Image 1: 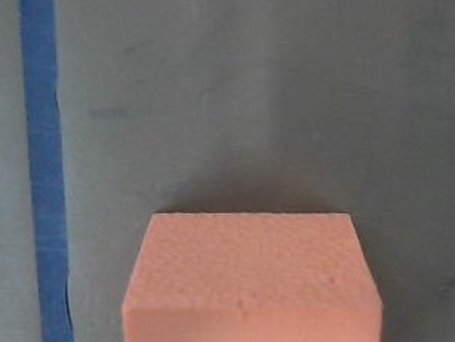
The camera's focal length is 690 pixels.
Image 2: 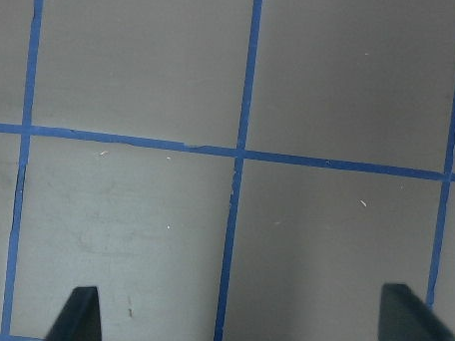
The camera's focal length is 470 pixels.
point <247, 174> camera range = 21 in
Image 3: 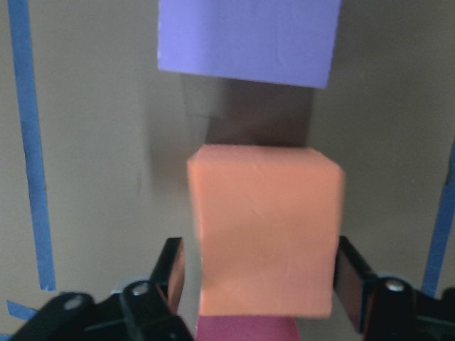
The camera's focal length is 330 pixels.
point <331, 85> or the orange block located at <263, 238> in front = the orange block located at <263, 238>
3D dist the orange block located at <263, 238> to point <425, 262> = 5 in
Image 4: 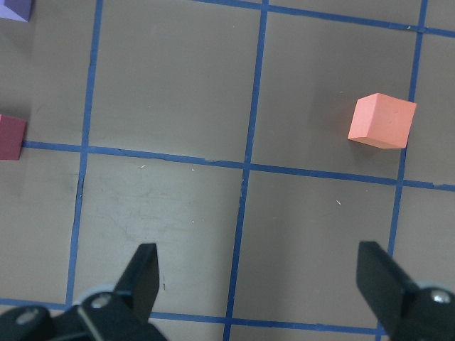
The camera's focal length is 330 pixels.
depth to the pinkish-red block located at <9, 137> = 18 in
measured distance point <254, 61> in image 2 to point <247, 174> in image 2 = 5 in
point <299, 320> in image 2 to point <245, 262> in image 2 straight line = 4 in
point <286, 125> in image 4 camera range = 20 in
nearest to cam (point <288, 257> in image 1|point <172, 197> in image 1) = point <288, 257> in image 1
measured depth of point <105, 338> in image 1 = 9 in
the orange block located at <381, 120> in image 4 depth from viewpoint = 18 in
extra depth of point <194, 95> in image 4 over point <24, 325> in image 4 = 16 in
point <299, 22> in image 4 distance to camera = 20 in
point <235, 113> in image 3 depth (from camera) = 7 in
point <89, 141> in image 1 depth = 8 in
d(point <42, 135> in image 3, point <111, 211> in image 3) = 2 in
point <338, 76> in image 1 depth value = 8 in
